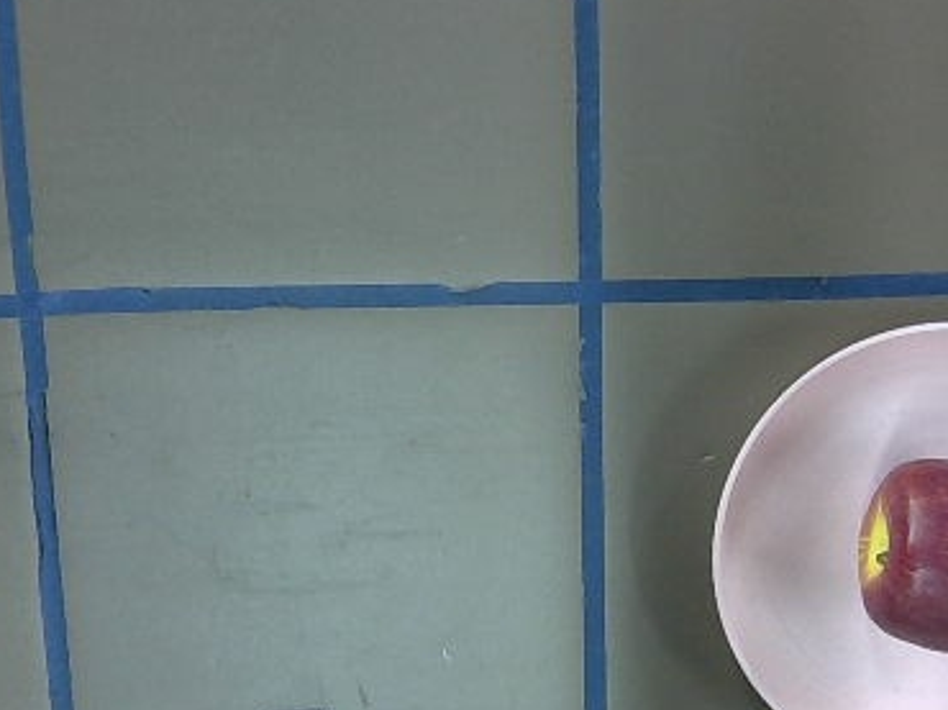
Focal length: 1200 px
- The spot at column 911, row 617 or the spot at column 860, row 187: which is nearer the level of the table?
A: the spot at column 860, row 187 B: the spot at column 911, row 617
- A
